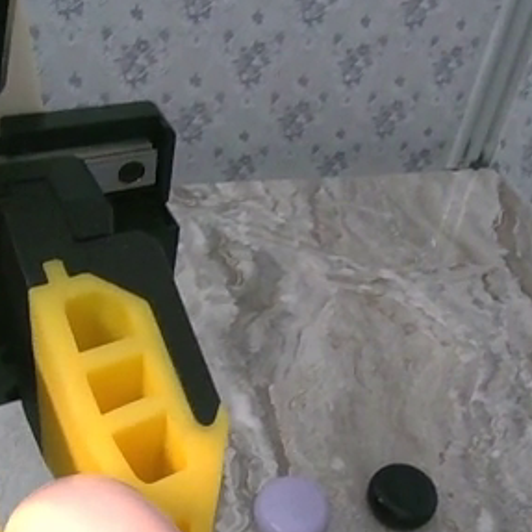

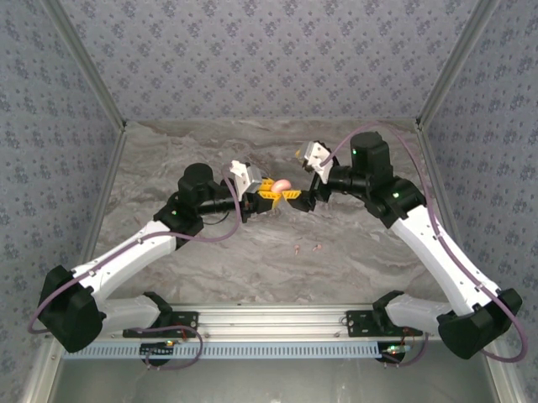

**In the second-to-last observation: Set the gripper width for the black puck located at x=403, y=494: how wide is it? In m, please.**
roughly 0.049 metres

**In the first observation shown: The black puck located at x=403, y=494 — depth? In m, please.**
roughly 0.498 metres

